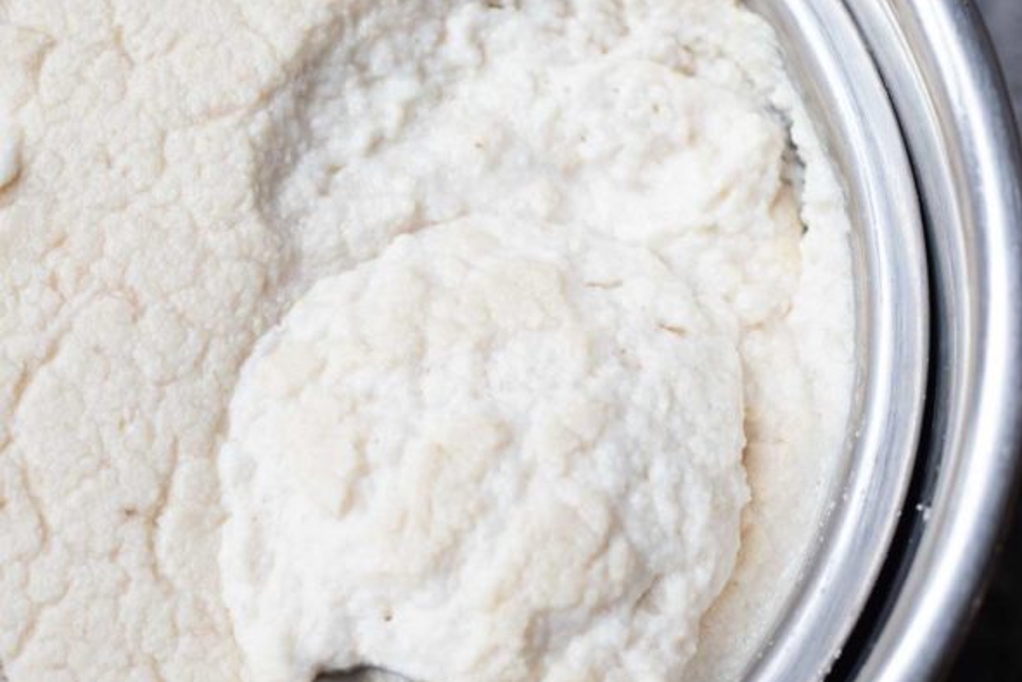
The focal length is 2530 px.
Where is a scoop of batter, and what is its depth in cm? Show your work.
Position in the image: (485, 475)
Edge pixels: (225, 570), (739, 379)
Span in the image = √((739 - 225)² + (570 - 379)²) = 548 px
Real span ≈ 5.8 cm
Depth = focal length · real span / span in the image = 2530 · 5.8 / 548 = 26.8 cm
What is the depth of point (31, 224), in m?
0.273
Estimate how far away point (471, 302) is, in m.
0.273
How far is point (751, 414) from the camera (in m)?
0.281
